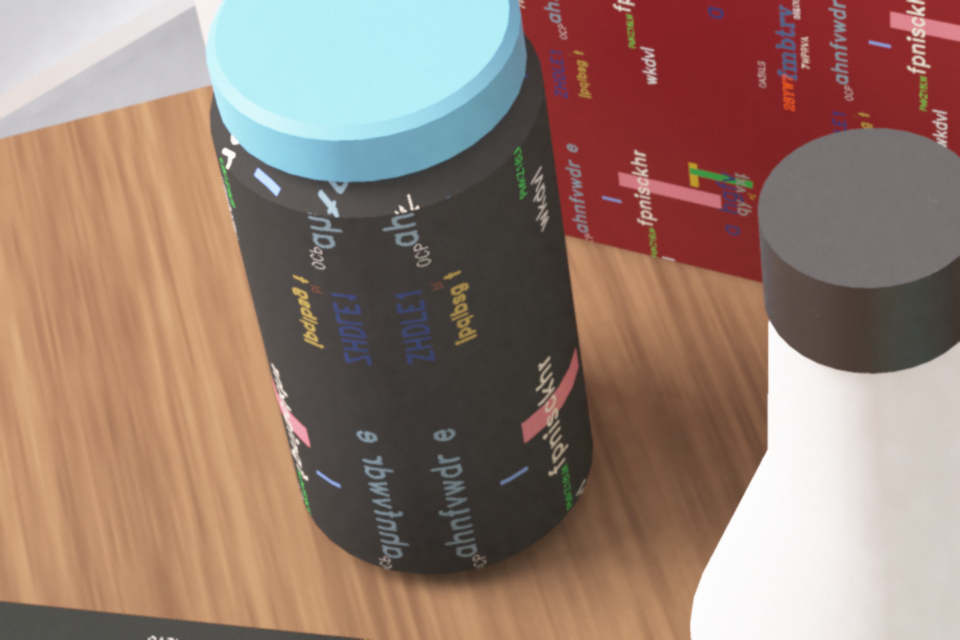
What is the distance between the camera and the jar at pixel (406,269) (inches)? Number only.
23.2
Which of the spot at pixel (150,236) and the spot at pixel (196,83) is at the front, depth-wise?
spot at pixel (150,236)
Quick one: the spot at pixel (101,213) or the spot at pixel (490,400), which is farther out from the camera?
spot at pixel (101,213)
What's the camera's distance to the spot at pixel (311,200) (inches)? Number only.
22.8
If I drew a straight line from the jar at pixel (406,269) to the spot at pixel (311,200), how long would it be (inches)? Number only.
0.9
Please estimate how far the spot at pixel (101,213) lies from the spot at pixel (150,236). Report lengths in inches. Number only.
0.6
